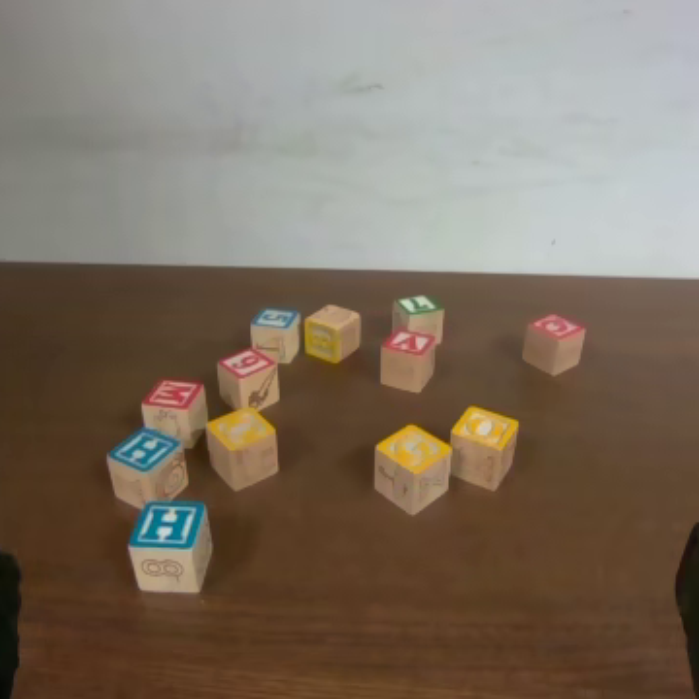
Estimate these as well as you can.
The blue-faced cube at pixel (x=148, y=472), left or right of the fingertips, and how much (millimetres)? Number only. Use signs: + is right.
-95
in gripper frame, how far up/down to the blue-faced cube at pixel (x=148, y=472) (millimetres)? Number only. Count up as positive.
-132
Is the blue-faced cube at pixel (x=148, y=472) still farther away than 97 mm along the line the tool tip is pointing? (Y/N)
Y
